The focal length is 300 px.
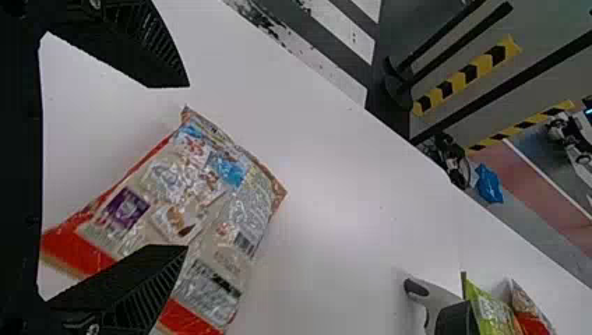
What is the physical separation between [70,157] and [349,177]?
389 mm

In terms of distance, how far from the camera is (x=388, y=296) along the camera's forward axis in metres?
0.455

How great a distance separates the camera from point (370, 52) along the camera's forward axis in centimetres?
252.6

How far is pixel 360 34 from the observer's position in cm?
257.3

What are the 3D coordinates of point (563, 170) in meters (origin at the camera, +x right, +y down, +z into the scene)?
(3.900, 0.072, 4.379)

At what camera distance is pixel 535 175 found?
358.7cm

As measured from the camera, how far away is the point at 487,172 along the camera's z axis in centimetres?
257.2

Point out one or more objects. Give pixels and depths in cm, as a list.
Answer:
- printed bag [201,203]: 30.8 cm

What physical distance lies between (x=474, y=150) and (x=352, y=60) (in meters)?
1.307

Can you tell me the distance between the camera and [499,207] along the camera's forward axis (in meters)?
2.623

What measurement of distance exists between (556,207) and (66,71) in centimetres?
461.0

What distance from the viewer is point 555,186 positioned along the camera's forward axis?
12.253 feet

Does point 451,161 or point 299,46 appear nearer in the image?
point 299,46

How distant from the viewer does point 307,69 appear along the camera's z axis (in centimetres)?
59.3

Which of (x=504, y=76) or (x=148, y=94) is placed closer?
(x=148, y=94)

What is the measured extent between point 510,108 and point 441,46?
2.761 ft

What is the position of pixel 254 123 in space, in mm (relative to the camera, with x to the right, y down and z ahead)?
(-63, -64, 459)

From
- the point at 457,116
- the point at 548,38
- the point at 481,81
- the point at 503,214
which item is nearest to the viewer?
the point at 457,116
